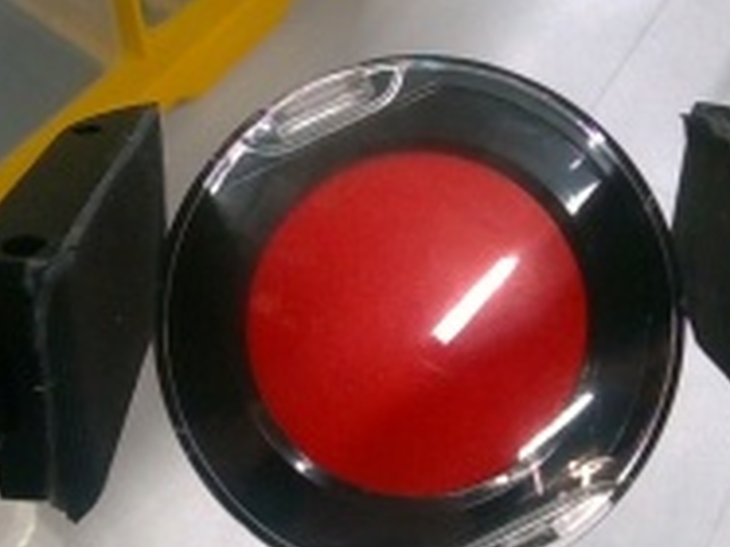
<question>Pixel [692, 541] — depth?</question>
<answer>22.9 cm</answer>
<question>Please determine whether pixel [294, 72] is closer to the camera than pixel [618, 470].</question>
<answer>nope</answer>
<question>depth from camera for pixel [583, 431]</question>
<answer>8.9 cm</answer>
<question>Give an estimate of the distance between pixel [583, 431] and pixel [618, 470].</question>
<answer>0.6 cm</answer>
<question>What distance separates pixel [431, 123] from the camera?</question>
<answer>9.1 cm</answer>
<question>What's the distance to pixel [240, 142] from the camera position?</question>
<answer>8.9 cm</answer>
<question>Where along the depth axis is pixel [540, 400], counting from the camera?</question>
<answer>8.9 cm</answer>
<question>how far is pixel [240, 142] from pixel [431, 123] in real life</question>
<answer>2.0 cm</answer>
